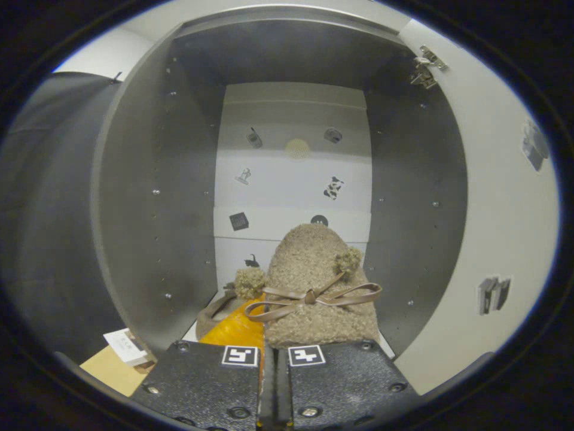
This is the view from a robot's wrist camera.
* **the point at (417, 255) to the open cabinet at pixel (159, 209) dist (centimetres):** 37.6
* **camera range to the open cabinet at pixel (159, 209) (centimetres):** 21.6
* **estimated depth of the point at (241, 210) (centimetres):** 40.3
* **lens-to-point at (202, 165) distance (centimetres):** 33.2
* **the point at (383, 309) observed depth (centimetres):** 29.2
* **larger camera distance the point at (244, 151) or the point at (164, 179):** point at (244, 151)
